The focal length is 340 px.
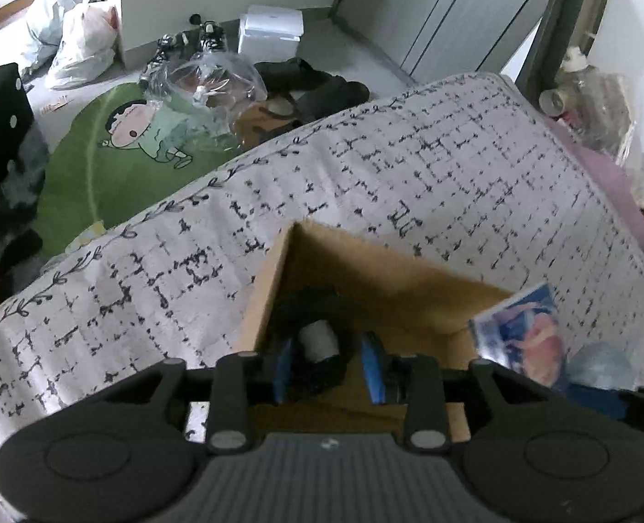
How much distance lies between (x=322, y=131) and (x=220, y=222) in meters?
0.140

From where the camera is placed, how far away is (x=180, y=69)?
0.774 m

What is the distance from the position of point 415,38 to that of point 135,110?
1006 mm

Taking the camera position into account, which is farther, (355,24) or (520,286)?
(355,24)

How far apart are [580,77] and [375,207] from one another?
614 millimetres

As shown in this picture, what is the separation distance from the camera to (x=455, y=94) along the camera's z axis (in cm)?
40.3

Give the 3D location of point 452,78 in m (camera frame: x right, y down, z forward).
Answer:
(0.196, -0.276, 0.434)

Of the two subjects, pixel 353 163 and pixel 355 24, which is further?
pixel 355 24

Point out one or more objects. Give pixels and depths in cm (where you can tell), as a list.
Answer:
- open cardboard box [401,269]: 18.4 cm
- white box [270,31]: 90.4 cm
- green cartoon mat [117,155]: 74.4 cm
- white tag [316,342]

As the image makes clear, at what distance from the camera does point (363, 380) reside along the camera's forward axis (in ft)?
0.749

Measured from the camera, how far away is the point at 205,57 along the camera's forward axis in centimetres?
82.0

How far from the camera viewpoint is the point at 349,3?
1.159 metres

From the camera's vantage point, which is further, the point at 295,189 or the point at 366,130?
the point at 366,130

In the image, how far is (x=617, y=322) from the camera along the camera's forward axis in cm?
32.9

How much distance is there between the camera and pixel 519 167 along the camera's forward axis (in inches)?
14.98

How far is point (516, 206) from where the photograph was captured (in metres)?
0.352

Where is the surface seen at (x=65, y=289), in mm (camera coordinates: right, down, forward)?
(-187, 21, 196)

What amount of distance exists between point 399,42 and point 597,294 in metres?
1.194
